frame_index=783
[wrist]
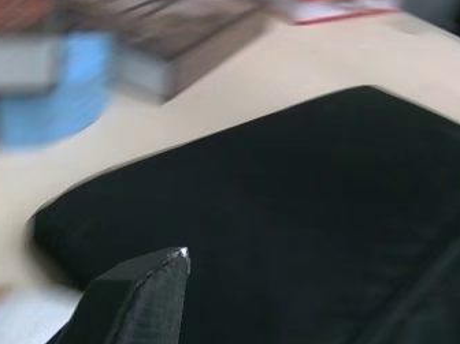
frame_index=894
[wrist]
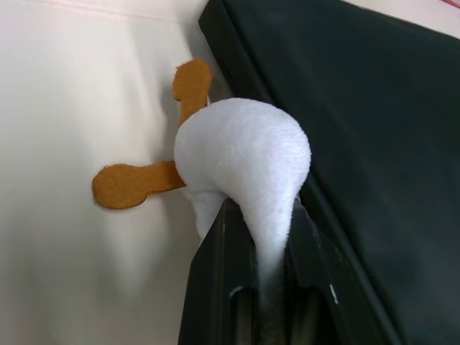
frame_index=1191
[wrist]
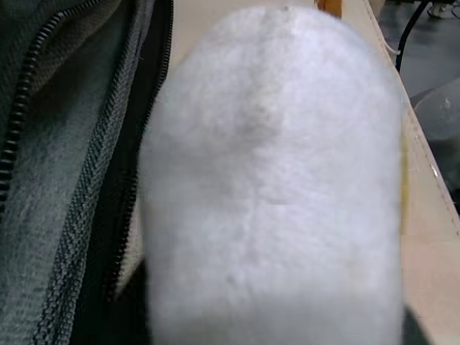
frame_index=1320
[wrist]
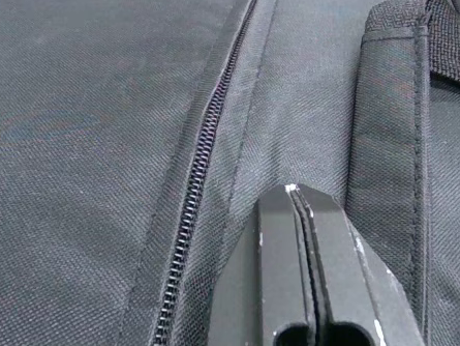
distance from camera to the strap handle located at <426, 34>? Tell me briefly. That's 12.3 cm.
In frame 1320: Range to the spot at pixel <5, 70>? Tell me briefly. The depth is 16.0 cm.
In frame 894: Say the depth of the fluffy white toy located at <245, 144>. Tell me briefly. About 7.5 cm from the camera.
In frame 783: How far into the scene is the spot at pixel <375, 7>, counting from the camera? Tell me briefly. Estimated at 83.9 cm.
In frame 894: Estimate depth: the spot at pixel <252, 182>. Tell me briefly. Roughly 6.9 cm from the viewpoint.
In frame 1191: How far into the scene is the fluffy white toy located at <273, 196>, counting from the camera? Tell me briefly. Maybe 5.5 cm.
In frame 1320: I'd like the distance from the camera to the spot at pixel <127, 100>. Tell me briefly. Approximately 13.4 cm.
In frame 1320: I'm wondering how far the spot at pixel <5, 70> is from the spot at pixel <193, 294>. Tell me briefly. ~12.8 cm
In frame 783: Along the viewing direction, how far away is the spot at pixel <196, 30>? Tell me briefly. Around 55.3 cm.
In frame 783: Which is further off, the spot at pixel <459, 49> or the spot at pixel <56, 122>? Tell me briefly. the spot at pixel <459, 49>
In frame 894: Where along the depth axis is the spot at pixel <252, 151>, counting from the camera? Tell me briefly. It's roughly 7.3 cm from the lens.
